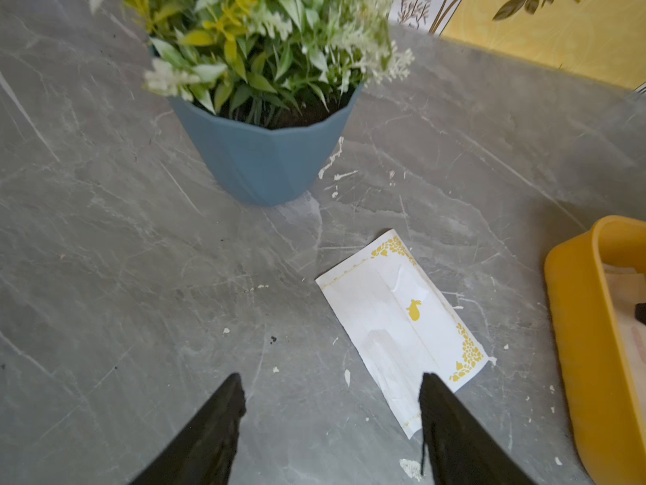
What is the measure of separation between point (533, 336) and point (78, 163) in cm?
45.7

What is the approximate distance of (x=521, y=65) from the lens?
1.406 feet

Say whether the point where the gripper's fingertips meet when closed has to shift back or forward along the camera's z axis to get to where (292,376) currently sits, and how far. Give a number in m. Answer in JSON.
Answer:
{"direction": "forward", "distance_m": 0.122}

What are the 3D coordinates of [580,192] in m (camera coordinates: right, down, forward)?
(0.348, -0.064, 0.356)

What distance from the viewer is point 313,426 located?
0.690 feet

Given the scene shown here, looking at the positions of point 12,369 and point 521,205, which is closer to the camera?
point 12,369

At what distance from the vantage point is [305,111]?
0.515ft

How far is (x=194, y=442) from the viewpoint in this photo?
0.217 feet

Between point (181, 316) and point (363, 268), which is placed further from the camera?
point (363, 268)

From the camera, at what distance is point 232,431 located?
8.8cm

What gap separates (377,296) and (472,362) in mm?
101

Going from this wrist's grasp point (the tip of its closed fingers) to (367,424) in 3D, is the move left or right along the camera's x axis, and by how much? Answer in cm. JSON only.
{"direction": "right", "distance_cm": 3.3}

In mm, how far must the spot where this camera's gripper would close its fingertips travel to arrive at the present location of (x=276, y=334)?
137

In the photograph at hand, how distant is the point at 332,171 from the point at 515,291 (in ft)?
0.752

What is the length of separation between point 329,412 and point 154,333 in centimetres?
14.7

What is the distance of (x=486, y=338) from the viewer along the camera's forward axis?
10.28 inches

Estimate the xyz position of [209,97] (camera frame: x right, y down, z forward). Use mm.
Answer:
(-50, -60, 119)

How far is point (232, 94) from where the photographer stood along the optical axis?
0.437ft

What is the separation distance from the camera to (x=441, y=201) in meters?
0.304

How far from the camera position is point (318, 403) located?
21.6 centimetres

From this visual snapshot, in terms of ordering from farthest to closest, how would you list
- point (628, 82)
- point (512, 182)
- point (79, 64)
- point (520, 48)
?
point (628, 82) > point (520, 48) > point (512, 182) > point (79, 64)

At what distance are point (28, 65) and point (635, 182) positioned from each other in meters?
0.757

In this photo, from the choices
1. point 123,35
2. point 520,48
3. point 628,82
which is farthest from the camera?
point 628,82

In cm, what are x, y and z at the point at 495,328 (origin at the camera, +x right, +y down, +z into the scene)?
(17.1, 8.0, 26.7)

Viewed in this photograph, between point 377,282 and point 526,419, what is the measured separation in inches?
6.91

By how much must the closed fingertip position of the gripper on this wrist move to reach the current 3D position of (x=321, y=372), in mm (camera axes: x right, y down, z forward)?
(-3, 51, 126)

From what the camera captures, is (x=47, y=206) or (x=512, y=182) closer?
(x=47, y=206)
